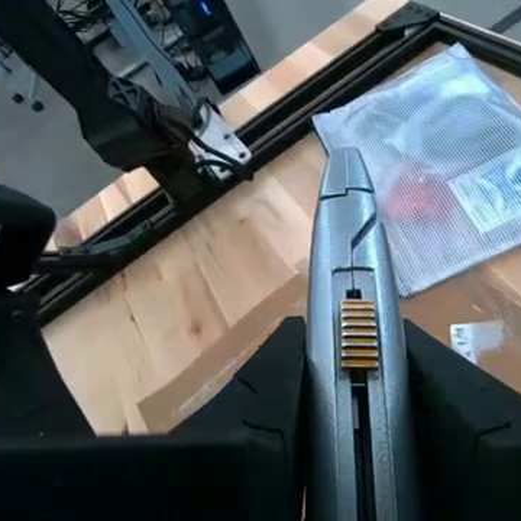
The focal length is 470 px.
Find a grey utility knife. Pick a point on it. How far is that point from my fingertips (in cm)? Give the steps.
Where the fingertips would meet: at (350, 337), depth ~ 10.9 cm
Grey utility knife: at (349, 313), depth ~ 8.4 cm
Forward = object depth - fingertip depth = 8.4 - 10.9 = -2.5 cm
Right of the fingertips ~ -0.3 cm
Down from the fingertips ~ -0.9 cm
Total distance = sqrt(forward**2 + right**2 + down**2) = sqrt((-2.5)**2 + (-0.3)**2 + (-0.9)**2) = 2.7 cm
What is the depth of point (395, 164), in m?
0.49
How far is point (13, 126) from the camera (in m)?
2.90
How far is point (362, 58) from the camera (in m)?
0.62
